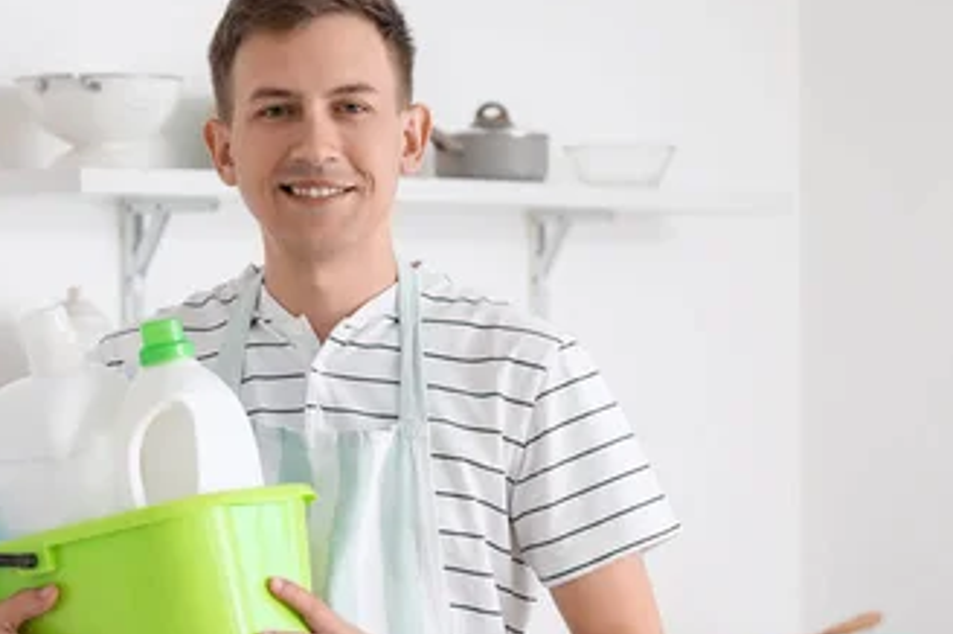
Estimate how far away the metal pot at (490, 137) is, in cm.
338.3
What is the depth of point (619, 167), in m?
3.617
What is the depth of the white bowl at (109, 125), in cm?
274.4
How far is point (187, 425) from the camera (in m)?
1.471
